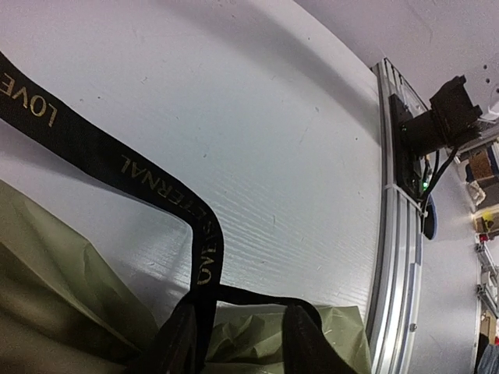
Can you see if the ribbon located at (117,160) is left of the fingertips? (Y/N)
Y

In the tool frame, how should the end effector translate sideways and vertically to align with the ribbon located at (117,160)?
left by 2.9 in and up by 1.5 in

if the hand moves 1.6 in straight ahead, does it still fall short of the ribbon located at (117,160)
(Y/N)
Y

